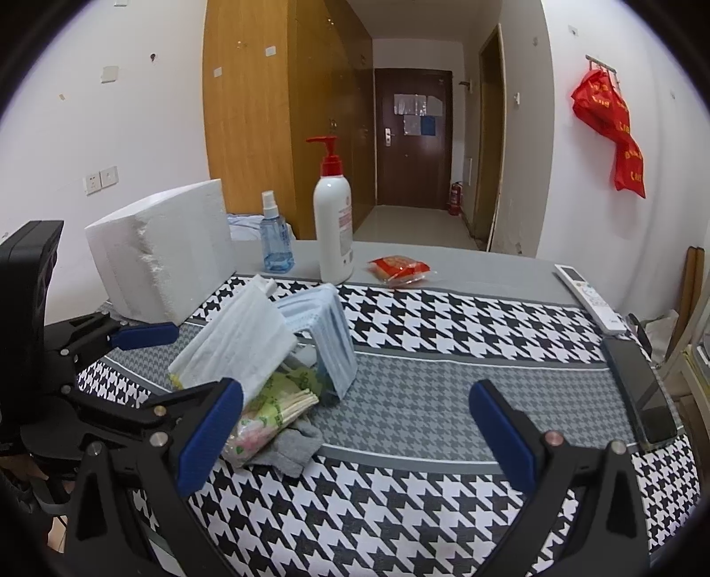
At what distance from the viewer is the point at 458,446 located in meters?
0.173

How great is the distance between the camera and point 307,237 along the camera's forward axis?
1603 millimetres

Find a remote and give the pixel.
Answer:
(590, 302)

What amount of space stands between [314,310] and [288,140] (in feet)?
4.469

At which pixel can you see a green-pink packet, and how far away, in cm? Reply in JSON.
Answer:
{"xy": [266, 417], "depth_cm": 15.8}

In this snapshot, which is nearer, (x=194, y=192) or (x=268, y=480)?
(x=268, y=480)

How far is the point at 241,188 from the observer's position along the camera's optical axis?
4.611 ft

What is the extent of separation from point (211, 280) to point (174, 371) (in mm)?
207

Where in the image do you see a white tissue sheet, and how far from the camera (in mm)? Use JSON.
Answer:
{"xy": [240, 346], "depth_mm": 176}

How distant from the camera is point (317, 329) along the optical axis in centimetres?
16.5

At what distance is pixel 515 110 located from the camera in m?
1.166

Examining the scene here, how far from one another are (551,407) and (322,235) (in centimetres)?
32.3

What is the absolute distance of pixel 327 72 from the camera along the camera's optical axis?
141.3cm

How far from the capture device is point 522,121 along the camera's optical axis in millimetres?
1092

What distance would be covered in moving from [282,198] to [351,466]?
4.792 ft

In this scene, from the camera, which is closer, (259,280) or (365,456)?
(365,456)

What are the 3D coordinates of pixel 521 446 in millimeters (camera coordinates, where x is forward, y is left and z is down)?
(64, -51, 45)

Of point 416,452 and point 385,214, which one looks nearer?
point 416,452

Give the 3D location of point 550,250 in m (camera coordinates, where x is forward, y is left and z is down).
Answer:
(1.072, -0.962, -0.255)

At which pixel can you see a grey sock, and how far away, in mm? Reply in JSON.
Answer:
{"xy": [289, 448], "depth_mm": 155}

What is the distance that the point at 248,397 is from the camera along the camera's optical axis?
0.149 m

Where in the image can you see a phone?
(644, 400)
